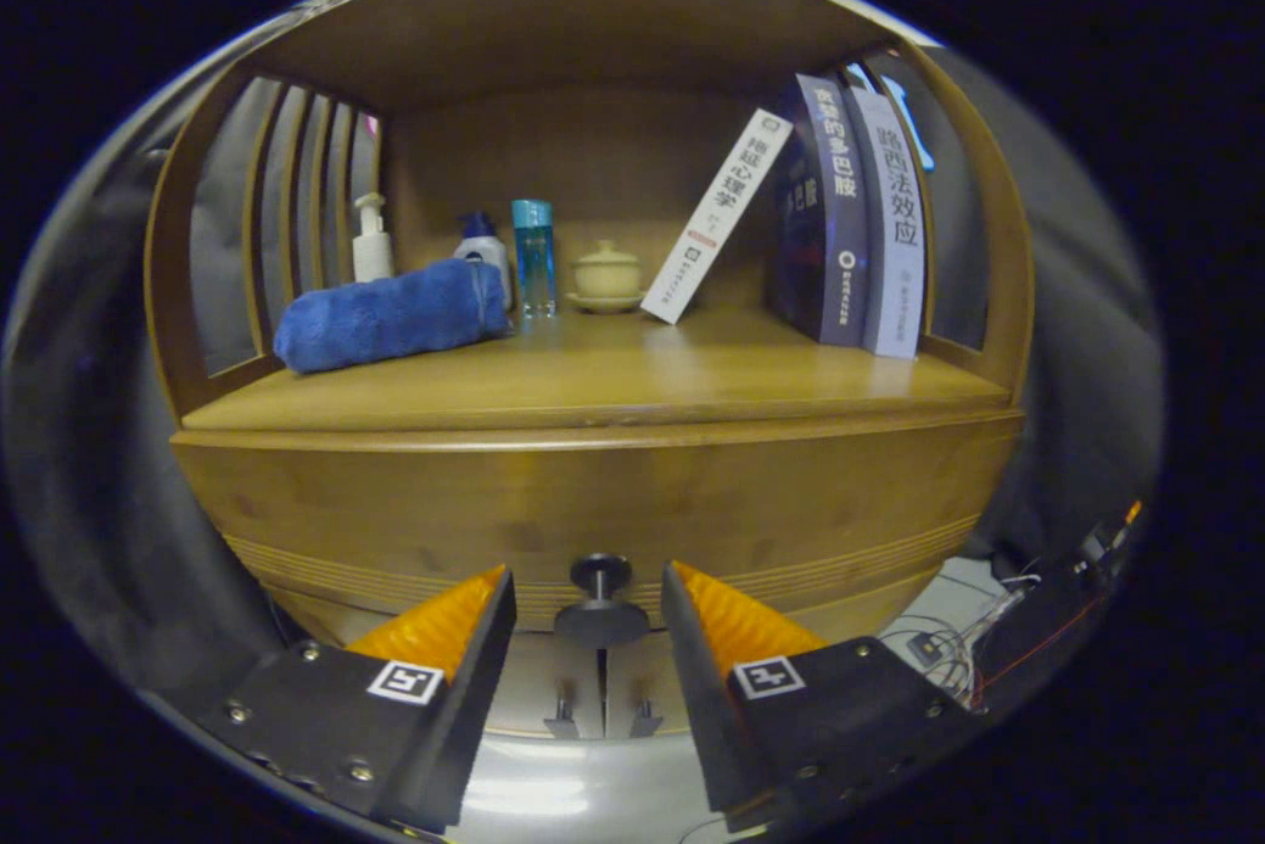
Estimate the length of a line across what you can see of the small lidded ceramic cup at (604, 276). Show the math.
Physical size: about 6.8 cm
Opposite edges: (572, 276), (641, 276)
Apparent size = 641 - 572 = 69 px
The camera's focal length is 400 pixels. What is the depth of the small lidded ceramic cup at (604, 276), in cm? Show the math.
Depth = focal length * physical size / apparent size = 400 * 6.8 / 69 = 39.4 cm
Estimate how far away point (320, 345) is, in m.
0.217
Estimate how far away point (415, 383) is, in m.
0.196
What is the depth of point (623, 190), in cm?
40.2
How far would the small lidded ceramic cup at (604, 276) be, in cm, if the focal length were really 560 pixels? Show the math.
Depth = focal length * physical size / apparent size = 560 * 6.8 / 69 = 55.2 cm
